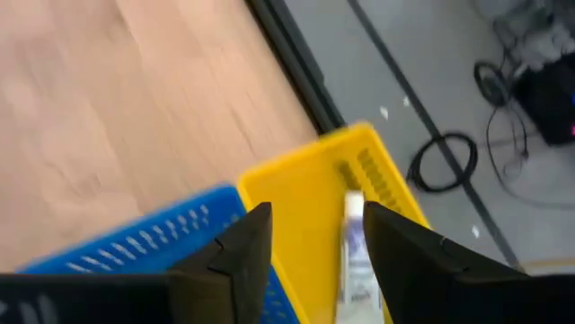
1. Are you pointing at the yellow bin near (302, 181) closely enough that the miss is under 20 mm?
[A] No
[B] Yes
A
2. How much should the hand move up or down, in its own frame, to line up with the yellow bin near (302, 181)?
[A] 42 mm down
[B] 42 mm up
A
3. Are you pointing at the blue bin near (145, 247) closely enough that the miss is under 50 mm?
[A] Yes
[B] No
B
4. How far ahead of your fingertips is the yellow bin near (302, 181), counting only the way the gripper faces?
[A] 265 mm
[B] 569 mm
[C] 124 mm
C
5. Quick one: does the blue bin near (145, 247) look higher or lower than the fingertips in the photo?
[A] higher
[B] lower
B
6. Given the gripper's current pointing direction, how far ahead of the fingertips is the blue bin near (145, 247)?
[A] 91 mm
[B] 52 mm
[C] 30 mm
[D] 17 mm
B
